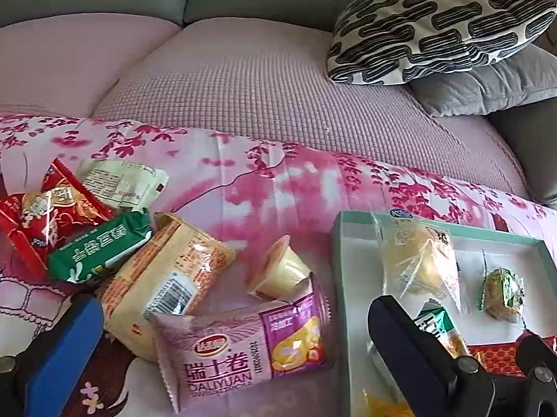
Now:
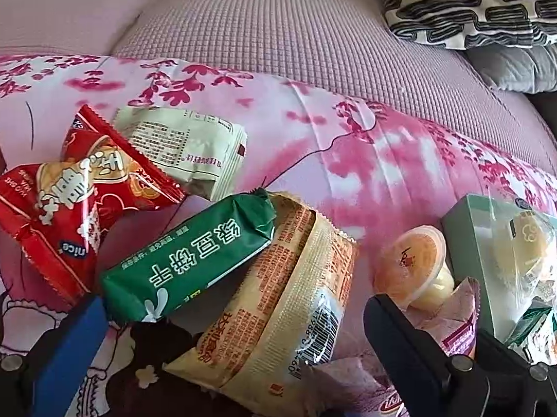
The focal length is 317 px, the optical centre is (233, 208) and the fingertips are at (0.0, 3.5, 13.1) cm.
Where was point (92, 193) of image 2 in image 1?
[52, 210]
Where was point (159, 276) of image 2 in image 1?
[78, 255]
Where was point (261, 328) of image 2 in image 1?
[128, 288]
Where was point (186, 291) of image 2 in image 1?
[93, 265]
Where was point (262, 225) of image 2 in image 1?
[139, 228]
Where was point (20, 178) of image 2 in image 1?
[13, 201]
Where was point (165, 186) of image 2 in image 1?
[101, 210]
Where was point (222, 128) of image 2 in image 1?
[146, 173]
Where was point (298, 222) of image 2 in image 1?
[168, 229]
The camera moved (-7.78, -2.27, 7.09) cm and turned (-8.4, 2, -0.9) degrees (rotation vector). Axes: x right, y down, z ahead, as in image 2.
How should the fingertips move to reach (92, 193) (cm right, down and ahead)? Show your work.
In image 1: (52, 210)
Lens distortion: too large to triangulate
Depth ≈ 12.1 cm
Right of the camera ≈ -5.8 cm
Down from the camera ≈ -0.6 cm
Offset = (right, down, depth) − fingertips = (-5.8, -0.6, 12.1) − (0.0, 3.5, 13.1) = (-5.8, -4.1, -1.0) cm
Between the fingers? no
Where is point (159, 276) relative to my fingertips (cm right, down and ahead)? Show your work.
In image 1: (78, 255)
Lens distortion: too large to triangulate
Depth ≈ 11.1 cm
Right of the camera ≈ -2.7 cm
Down from the camera ≈ 2.5 cm
Offset = (right, down, depth) − fingertips = (-2.7, 2.5, 11.1) − (0.0, 3.5, 13.1) = (-2.7, -1.0, -2.0) cm
Between the fingers? maybe
